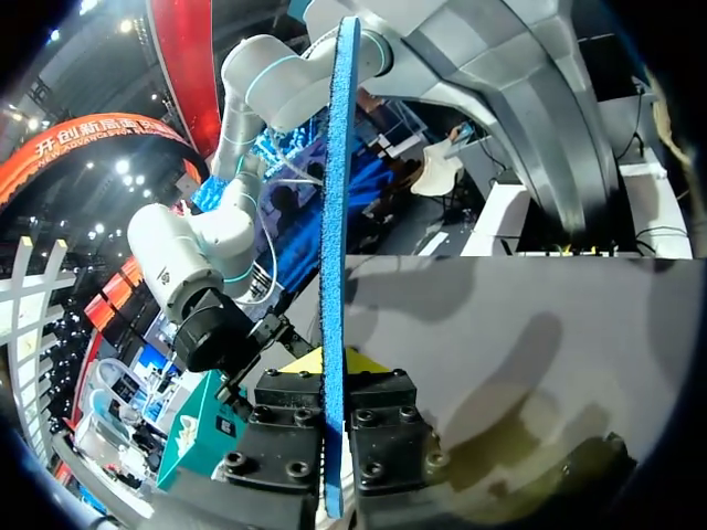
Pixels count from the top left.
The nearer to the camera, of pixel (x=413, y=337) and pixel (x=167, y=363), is pixel (x=413, y=337).
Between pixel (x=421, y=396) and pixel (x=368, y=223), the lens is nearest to pixel (x=421, y=396).
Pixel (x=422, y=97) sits 39.9cm from the camera.
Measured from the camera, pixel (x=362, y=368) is 9.1cm away.
